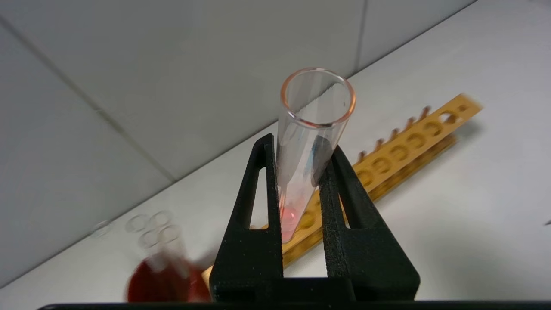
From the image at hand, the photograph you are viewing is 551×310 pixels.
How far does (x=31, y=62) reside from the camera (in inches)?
9.74

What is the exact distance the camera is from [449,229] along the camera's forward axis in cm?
37.7

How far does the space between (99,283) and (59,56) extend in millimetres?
333

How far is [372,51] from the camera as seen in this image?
1.697 feet

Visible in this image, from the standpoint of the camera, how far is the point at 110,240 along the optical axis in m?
0.446

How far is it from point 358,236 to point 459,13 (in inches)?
27.73

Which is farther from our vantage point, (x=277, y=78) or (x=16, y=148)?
(x=277, y=78)

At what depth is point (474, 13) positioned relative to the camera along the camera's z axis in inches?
22.71

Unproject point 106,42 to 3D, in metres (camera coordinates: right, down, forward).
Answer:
(-0.162, -0.107, 0.268)

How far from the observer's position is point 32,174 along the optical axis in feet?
1.068

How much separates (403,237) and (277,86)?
0.291 meters

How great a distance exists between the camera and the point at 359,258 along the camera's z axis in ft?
0.235

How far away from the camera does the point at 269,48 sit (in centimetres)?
38.2

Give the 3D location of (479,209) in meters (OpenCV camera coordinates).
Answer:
(0.289, 0.078, 0.384)

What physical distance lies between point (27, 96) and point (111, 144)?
0.340ft

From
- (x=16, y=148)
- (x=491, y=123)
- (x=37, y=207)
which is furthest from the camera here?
(x=491, y=123)

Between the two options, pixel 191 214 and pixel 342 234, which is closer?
pixel 342 234

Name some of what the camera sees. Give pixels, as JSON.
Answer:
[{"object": "tube", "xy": [308, 142]}]
